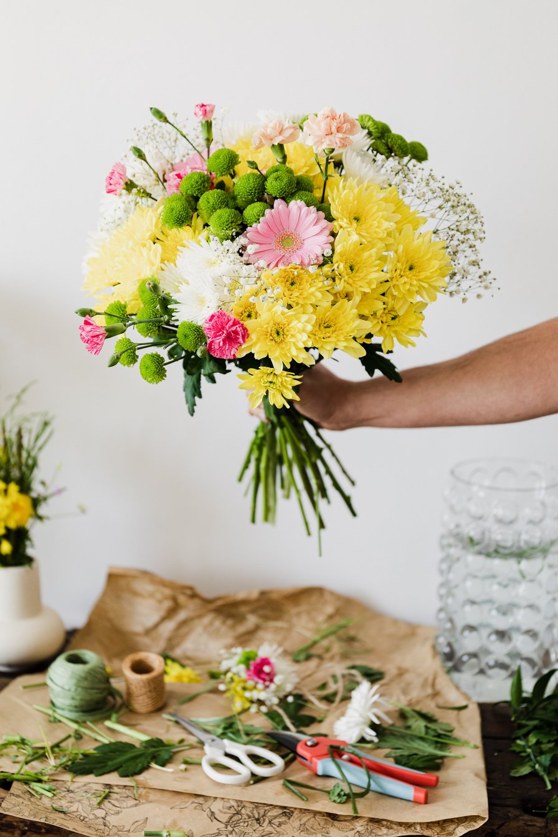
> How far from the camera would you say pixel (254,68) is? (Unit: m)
1.368 m.
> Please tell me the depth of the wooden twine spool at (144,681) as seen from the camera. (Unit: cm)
126.9 cm.
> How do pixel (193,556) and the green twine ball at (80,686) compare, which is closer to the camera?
The green twine ball at (80,686).
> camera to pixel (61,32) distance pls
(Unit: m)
1.373 m.
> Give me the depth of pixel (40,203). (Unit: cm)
142.3 cm.
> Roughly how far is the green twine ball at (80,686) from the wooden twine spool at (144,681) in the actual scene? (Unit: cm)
6.6 cm.
